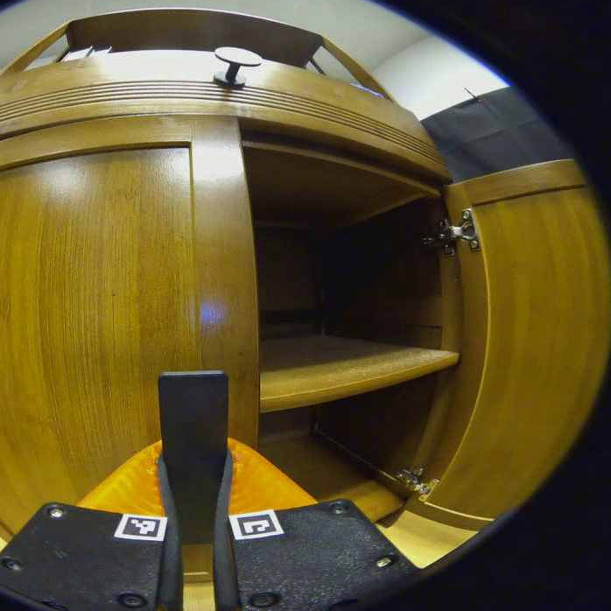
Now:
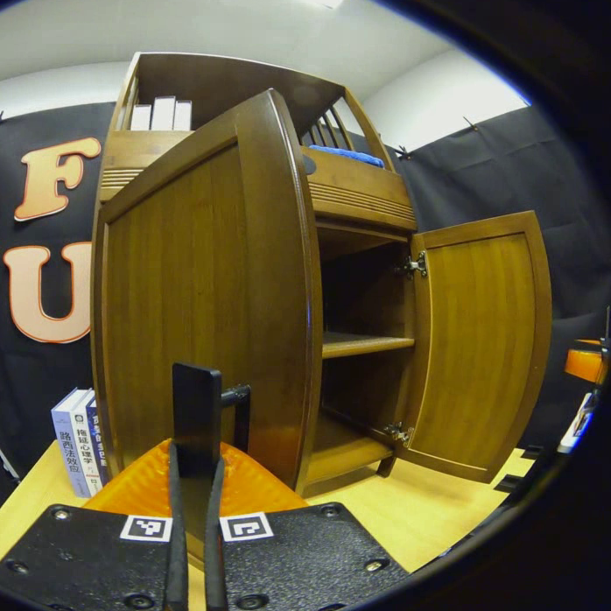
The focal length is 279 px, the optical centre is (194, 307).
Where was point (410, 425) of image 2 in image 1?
[435, 476]
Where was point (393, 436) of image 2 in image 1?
[408, 486]
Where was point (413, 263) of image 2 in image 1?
[454, 228]
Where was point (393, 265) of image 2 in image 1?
[421, 235]
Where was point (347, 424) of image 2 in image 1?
[351, 463]
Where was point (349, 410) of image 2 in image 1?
[357, 446]
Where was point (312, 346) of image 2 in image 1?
moved
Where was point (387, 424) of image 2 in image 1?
[402, 470]
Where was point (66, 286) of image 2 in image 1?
out of view
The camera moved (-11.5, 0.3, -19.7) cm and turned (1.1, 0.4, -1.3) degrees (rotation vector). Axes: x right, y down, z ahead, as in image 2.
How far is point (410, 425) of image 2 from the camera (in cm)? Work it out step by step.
In image 1: (435, 476)
Lens distortion: too large to triangulate
Depth ≈ 38.1 cm
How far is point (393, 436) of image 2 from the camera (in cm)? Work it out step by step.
In image 1: (408, 486)
Lens distortion: too large to triangulate
Depth ≈ 42.4 cm
